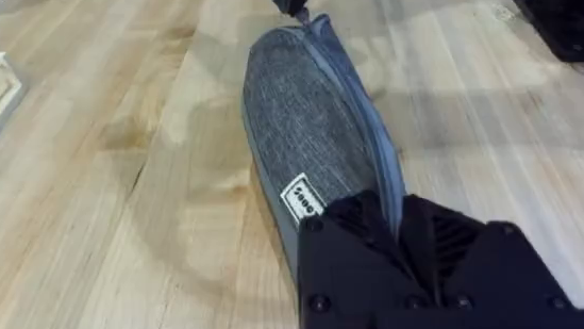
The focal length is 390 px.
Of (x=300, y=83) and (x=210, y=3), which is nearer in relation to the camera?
(x=300, y=83)

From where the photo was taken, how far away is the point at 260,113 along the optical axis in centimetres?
25.7

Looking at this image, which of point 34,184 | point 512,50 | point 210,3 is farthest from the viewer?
point 210,3

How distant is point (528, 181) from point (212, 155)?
0.241 meters

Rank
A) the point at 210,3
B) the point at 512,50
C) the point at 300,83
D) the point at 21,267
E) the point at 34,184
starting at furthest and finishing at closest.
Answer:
1. the point at 210,3
2. the point at 512,50
3. the point at 34,184
4. the point at 21,267
5. the point at 300,83

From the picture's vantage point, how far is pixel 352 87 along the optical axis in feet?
0.688

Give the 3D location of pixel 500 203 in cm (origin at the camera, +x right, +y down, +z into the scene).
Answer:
(14.5, 2.8, 27.0)

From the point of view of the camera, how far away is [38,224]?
0.283 metres

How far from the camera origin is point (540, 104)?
33.7cm

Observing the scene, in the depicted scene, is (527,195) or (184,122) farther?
(184,122)

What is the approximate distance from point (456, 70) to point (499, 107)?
0.060m

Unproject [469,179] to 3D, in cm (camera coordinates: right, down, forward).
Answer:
(13.1, 1.1, 28.6)

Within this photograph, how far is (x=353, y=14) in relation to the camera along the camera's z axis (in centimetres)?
46.8

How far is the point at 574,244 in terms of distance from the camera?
245 millimetres

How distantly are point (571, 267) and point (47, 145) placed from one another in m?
0.408

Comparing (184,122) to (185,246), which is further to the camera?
(184,122)

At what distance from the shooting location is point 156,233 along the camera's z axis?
10.64 inches

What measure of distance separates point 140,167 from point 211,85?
0.116 m

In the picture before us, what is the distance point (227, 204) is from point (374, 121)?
0.134 meters

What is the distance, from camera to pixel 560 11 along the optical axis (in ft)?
1.356

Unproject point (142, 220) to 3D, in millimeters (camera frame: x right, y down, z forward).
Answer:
(-108, 41, 279)

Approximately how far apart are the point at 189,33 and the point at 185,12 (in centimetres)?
5.8

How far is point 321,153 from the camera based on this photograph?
8.44 inches
